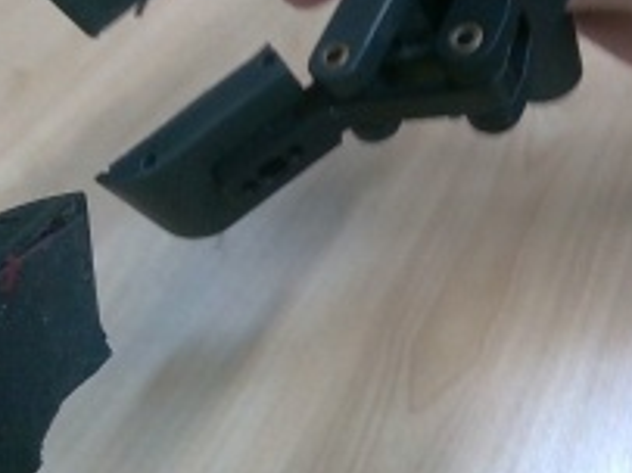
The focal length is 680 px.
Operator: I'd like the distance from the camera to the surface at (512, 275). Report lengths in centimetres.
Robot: 26.2 cm or so.
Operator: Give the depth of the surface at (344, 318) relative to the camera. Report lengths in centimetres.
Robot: Close to 24.7 cm.
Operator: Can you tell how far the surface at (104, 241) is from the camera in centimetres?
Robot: It's 26.0 cm away.
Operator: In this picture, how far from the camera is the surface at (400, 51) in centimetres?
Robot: The depth is 11.5 cm.
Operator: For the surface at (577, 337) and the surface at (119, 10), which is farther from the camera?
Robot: Probably the surface at (577, 337).
